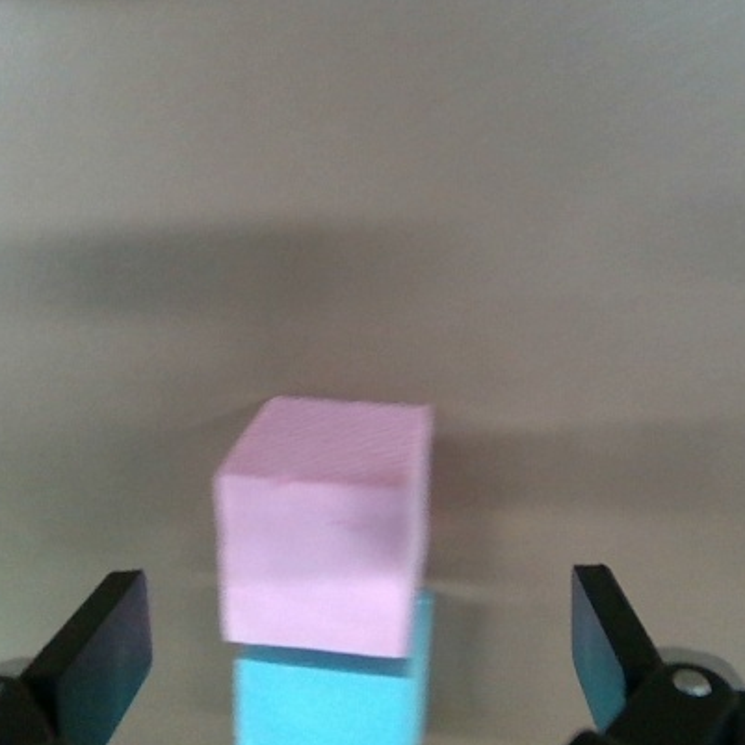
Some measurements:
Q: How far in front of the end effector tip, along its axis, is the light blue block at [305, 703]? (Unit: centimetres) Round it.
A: 6
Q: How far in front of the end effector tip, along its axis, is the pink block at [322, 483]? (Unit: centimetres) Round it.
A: 4
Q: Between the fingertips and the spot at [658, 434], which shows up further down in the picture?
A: the fingertips
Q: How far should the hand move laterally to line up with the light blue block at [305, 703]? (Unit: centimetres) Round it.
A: 2 to the left
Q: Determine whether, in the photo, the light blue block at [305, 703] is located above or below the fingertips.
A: below
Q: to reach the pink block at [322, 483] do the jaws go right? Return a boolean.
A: false
